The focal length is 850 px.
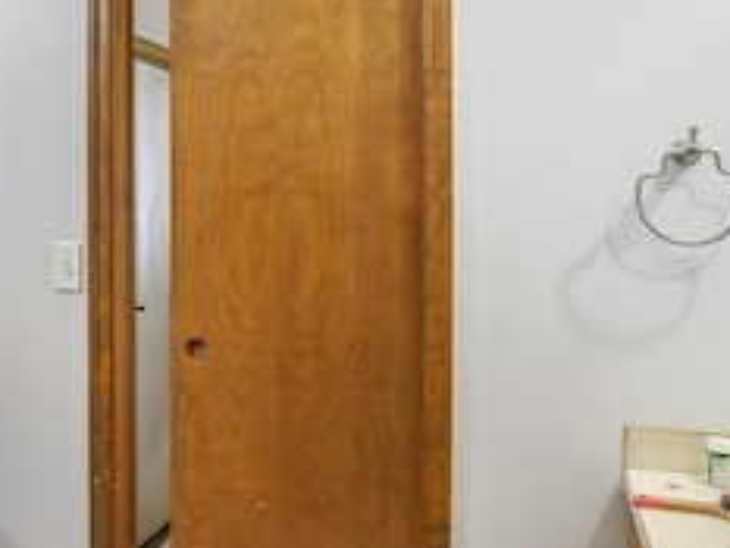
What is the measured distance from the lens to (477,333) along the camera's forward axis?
1.93 meters

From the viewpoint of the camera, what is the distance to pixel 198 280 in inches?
81.0

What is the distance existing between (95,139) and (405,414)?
0.99 metres

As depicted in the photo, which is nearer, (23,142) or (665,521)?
(665,521)

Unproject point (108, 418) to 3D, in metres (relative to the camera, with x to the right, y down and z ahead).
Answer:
(-0.66, 0.36, 2.06)

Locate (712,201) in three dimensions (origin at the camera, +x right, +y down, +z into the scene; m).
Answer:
(0.64, -0.15, 1.85)

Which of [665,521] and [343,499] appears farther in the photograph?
[343,499]

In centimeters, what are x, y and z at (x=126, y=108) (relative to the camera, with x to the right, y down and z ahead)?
(-61, -42, 206)

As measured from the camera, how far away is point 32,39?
203 cm

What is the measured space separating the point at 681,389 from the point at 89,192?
1.36 metres

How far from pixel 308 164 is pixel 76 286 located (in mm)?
664

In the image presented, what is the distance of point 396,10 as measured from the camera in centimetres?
194

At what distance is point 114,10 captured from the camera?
2.00 m

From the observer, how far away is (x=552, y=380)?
1913 millimetres

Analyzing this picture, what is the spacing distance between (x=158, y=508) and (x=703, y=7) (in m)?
2.30

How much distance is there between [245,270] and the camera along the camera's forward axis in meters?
2.03

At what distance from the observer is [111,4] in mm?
1992

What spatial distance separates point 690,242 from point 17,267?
5.07 ft

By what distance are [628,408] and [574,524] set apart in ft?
0.87

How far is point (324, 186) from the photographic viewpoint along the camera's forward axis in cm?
199
